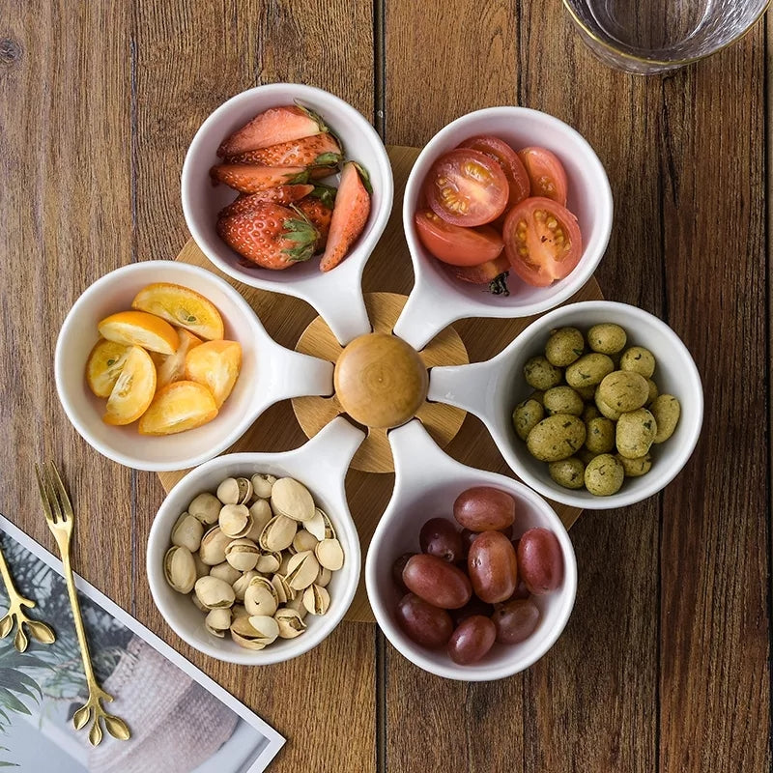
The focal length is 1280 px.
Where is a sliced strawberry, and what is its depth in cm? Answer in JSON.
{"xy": [295, 153], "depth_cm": 59.1}
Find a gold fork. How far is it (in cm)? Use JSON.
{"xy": [64, 539], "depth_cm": 62.5}
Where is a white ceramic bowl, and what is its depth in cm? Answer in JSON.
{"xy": [236, 412], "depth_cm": 59.0}
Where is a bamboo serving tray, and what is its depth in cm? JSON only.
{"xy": [383, 312], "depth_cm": 59.1}
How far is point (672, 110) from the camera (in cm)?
63.4
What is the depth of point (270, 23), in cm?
63.5
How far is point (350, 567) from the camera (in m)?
0.57
